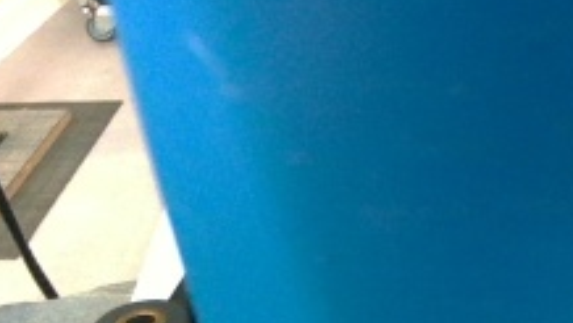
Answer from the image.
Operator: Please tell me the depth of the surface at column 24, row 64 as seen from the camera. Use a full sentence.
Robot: In camera coordinates, the surface at column 24, row 64 has a depth of 6.5 ft.
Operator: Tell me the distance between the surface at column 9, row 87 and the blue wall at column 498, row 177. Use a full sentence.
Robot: From the surface at column 9, row 87 to the blue wall at column 498, row 177 it is 6.6 ft.
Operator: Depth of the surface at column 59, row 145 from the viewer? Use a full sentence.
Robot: From the viewpoint of this photo, the surface at column 59, row 145 is 5.1 ft away.
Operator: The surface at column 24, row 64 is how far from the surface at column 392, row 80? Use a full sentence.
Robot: The distance of the surface at column 392, row 80 from the surface at column 24, row 64 is about 7.0 ft.
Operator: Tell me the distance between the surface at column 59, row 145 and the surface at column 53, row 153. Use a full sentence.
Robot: The distance of the surface at column 59, row 145 from the surface at column 53, row 153 is about 0.1 ft.
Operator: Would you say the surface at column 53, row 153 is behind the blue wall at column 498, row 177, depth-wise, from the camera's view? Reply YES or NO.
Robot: YES
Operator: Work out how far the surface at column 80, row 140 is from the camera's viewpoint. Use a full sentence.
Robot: The surface at column 80, row 140 is at a depth of 5.1 ft.
